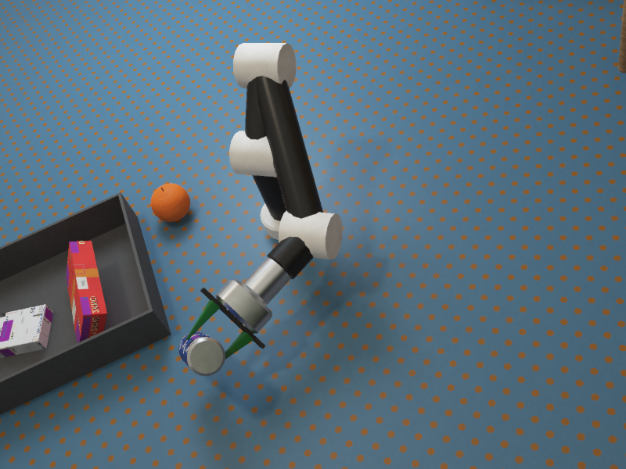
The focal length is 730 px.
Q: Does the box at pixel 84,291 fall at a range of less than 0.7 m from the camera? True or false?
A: false
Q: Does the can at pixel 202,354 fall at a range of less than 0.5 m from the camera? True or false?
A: false
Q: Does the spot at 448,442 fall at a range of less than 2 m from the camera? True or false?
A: true
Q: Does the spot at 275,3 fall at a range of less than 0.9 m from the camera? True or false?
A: false
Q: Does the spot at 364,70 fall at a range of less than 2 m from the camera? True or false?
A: true
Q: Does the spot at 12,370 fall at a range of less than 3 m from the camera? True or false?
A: true
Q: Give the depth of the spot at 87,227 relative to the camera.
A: Looks like 1.38 m.
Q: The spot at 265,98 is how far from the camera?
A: Somewhere near 1.13 m.
